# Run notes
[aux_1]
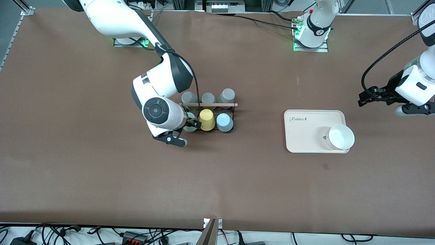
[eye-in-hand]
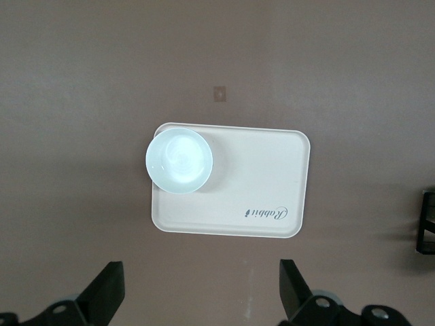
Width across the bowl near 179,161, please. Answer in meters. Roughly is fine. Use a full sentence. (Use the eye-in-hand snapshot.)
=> The bowl near 179,161 is roughly 0.12 meters across.
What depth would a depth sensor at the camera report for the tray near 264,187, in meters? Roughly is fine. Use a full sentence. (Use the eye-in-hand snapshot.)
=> The z-distance from the camera to the tray near 264,187 is 0.53 meters.
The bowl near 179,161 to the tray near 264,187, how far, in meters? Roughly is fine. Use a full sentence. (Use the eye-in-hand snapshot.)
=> A string stretched from the bowl near 179,161 to the tray near 264,187 would measure 0.18 meters.
